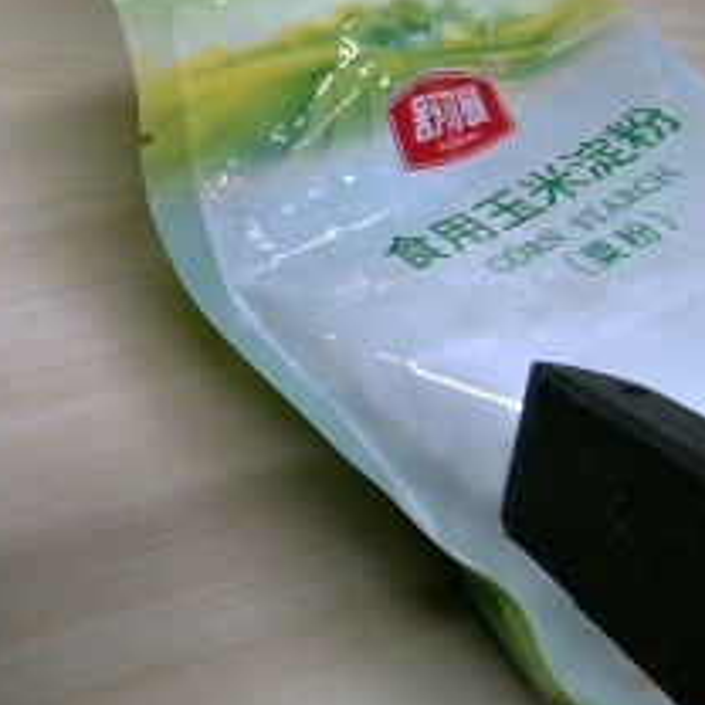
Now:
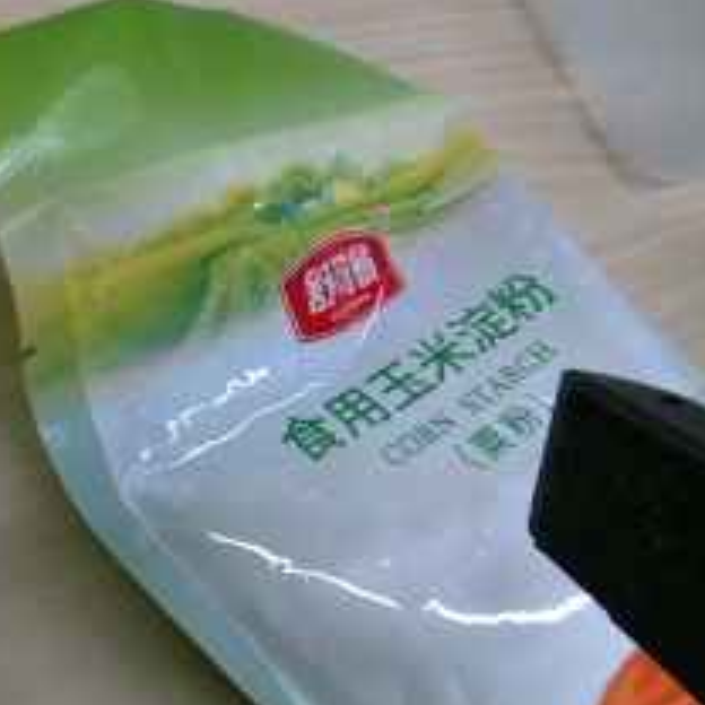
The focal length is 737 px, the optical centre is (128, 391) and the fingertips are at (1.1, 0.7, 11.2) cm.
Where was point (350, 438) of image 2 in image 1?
[455, 252]
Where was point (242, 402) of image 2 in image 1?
[348, 216]
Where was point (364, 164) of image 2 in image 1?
[476, 8]
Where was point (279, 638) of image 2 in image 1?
[380, 417]
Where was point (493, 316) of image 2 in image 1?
[610, 147]
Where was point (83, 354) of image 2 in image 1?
[195, 152]
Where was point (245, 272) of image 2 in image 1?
[351, 92]
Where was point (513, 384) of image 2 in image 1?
[629, 204]
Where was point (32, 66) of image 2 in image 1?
out of view
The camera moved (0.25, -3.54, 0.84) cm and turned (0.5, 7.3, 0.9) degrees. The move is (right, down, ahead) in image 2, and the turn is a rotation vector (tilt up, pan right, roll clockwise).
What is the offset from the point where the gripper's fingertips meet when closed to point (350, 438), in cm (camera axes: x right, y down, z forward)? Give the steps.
Same point in image 1: (455, 252)
Lens distortion: small
Without the rotation = (455, 252) rotated by (-0.5, -7.3, -0.9) degrees = (346, 261)
Disparity in y = 261 - 438 = -177 px
Pixels from centre = 261 - 391 = -130 px
Depth = (focal length · move down - pixels from centre · move ahead) / disparity = (737 · (-3.54) - (-130) · 0.84) / (-177) = (-2608.98 - (-109.2)) / (-177) = -2499.78 / (-177) = 14.1 cm
Right of the camera = (x - centre x) · depth / focal length = (350 - 128) · 14.1 / 737 = 4.2 cm
Down from the camera = (y - centre y) · depth / focal length = (438 - 391) · 14.1 / 737 = 0.9 cm
From the fingertips = (right, down, depth) - fingertips = (4.2, 0.9, 14.1) - (1.1, 0.7, 11.2) = (3.1, 0.2, 2.9) cm
Between the fingers? no
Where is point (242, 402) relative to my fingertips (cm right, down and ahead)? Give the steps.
Same point in image 1: (348, 216)
Lens distortion: small
Without the rotation = (348, 216) rotated by (-0.5, -7.3, -0.9) degrees = (246, 225)
Disparity in y = 225 - 402 = -177 px
Pixels from centre = 225 - 391 = -166 px
Depth = (focal length · move down - pixels from centre · move ahead) / disparity = (737 · (-3.54) - (-166) · 0.84) / (-177) = (-2608.98 - (-139.44)) / (-177) = -2469.54 / (-177) = 14.0 cm
Right of the camera = (x - centre x) · depth / focal length = (242 - 128) · 14.0 / 737 = 2.2 cm
Down from the camera = (y - centre y) · depth / focal length = (402 - 391) · 14.0 / 737 = 0.2 cm
From the fingertips = (right, down, depth) - fingertips = (2.2, 0.2, 14.0) - (1.1, 0.7, 11.2) = (1.1, -0.5, 2.8) cm
Between the fingers? no
